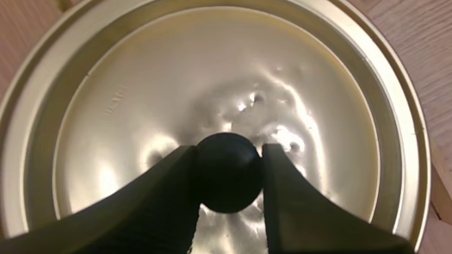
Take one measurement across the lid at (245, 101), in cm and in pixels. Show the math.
Actual span ~ 16.4 cm
Edges: (6, 97), (418, 104)
Span in pixels = sqrt((418 - 6)**2 + (104 - 97)**2) = 412 px
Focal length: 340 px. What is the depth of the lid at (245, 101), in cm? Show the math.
Depth = focal length * actual span / span in pixels = 340 * 16.4 / 412 = 13.5 cm
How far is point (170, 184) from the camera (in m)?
0.095
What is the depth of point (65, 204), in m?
0.129
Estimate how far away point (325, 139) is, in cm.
14.2
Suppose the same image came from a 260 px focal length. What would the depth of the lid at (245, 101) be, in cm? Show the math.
Depth = focal length * actual span / span in pixels = 260 * 16.4 / 412 = 10.3 cm
